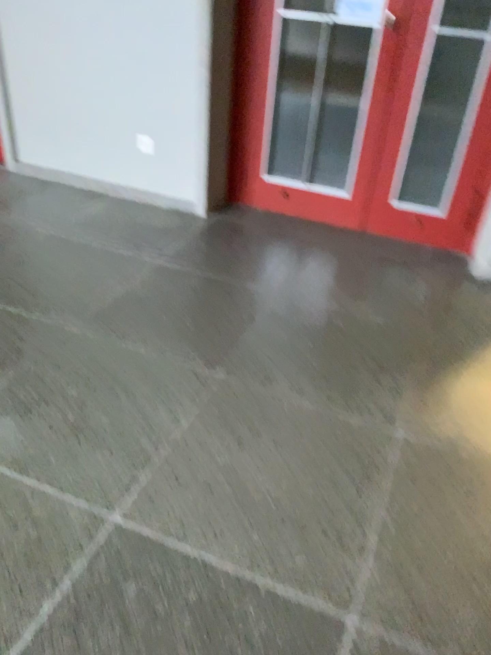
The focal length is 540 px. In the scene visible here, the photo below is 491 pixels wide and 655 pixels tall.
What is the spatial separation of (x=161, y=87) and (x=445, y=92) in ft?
4.94

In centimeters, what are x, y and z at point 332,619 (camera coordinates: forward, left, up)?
(130, -21, -72)

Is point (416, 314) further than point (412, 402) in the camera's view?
Yes

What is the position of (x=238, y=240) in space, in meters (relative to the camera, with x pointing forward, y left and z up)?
(3.02, 0.04, 0.44)

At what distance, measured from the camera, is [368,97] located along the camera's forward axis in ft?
9.37

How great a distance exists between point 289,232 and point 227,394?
1.45 metres

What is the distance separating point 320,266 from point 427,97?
1015 mm

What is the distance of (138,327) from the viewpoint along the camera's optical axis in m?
2.26

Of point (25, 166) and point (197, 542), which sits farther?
point (25, 166)

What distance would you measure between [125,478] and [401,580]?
32.0 inches

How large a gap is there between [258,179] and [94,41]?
1.19 meters

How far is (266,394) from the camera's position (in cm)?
197

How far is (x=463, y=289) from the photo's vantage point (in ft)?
8.95

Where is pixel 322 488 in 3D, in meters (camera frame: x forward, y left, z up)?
(1.63, -0.23, -0.51)

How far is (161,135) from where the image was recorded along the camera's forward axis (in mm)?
3154

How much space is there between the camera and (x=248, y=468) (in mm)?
1678

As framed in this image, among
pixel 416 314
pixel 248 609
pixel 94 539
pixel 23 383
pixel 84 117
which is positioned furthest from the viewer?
pixel 84 117

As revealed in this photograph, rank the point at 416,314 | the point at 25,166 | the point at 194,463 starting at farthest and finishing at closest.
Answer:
the point at 25,166, the point at 416,314, the point at 194,463

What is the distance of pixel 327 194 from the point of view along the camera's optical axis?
3211mm

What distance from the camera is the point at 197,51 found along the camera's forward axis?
2.80m

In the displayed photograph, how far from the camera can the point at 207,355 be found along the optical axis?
2.13m

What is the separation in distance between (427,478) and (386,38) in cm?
215

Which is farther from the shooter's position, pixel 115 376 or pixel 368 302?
pixel 368 302
